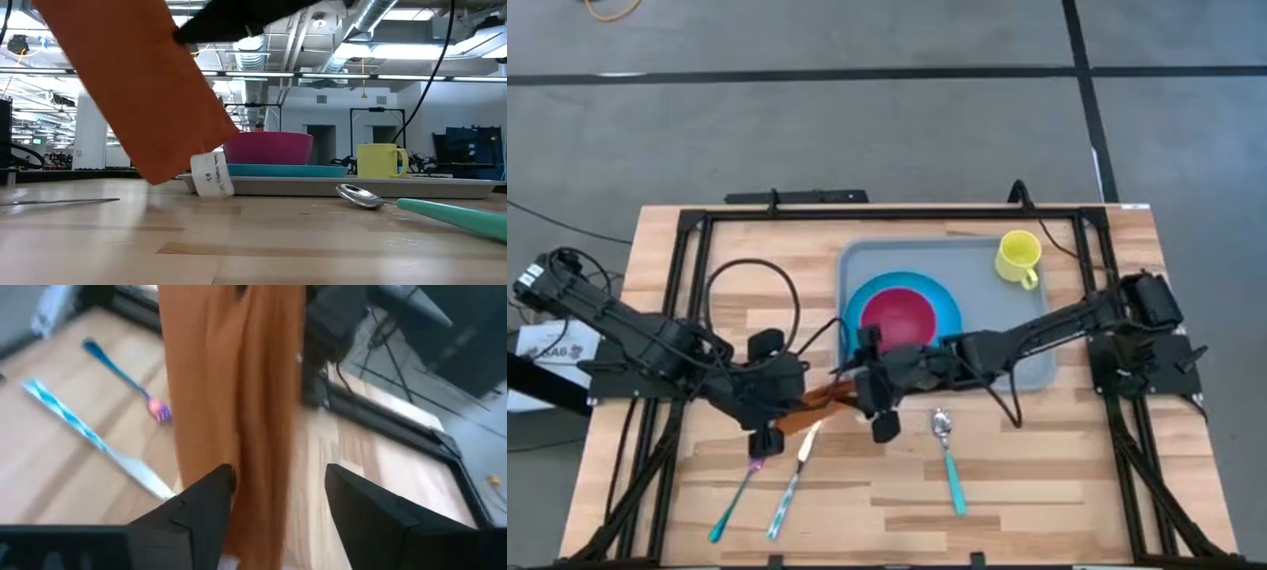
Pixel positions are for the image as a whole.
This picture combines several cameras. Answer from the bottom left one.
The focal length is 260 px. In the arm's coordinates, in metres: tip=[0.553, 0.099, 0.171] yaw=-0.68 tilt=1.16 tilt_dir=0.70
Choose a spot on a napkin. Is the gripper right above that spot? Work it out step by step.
Napkin: pixel (238, 403)
Where the gripper would land: (270, 483)
Gap right in the image ≈ -0.023 m
Gap up in the image ≈ 0.022 m
Image right, in the arm's axes = (cos(yaw), sin(yaw)) = (cos(-0.68), sin(-0.68)) = (0.778, -0.629)
Image up, in the arm's axes = (-sin(yaw), cos(yaw)) = (0.629, 0.778)
Move = gap right × image right + gap up × image up = -0.023 × (0.778, -0.629) + 0.022 × (0.629, 0.778) = (-0.004, 0.032) m
Target = tip + move = (0.553, 0.099) + (-0.004, 0.032) = (0.549, 0.131) m
Distance to move = √((-0.004)² + 0.032²) = 0.032 m
Lined up (within 0.02 m)? 0.032 ≥ 0.02, so no
